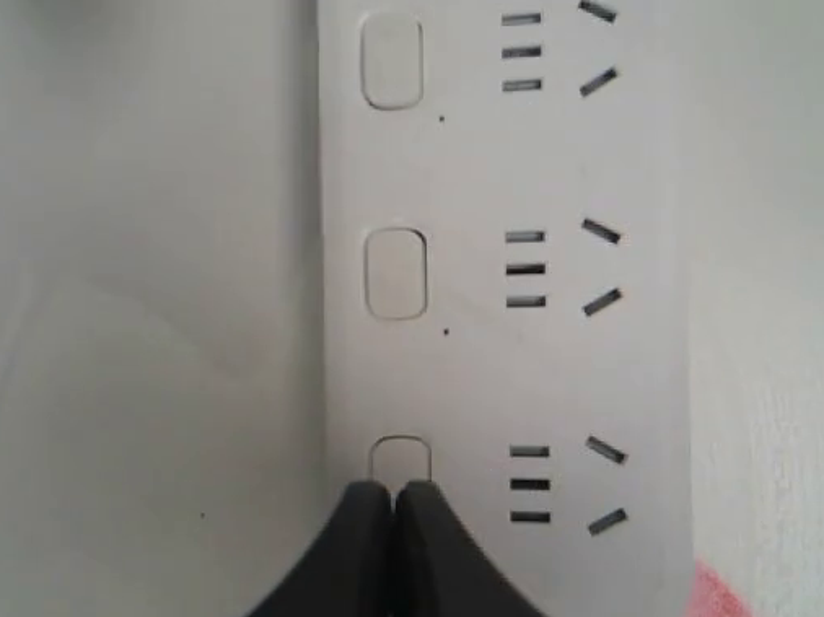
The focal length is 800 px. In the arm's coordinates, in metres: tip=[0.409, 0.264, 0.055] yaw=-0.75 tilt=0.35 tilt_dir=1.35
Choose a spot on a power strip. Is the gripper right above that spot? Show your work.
Power strip: pixel (507, 313)
Where the gripper would land: (439, 482)
Gap right in the picture: about 0.016 m
Gap up in the picture: about 0.040 m
Picture right, in the arm's axes = (cos(yaw), sin(yaw)) = (cos(-0.75), sin(-0.75)) = (0.732, -0.682)
Picture up, in the arm's axes = (-sin(yaw), cos(yaw)) = (0.682, 0.732)
Move = gap right * picture right + gap up * picture up = 0.016 * (0.732, -0.682) + 0.040 * (0.682, 0.732) = (0.039, 0.018) m
Target = tip + move = (0.409, 0.264) + (0.039, 0.018) = (0.448, 0.282) m
Distance to move = sqrt(0.039^2 + 0.018^2) = 0.043 m
Lined up (within 0.02 m)? 0.043 >= 0.02, so no
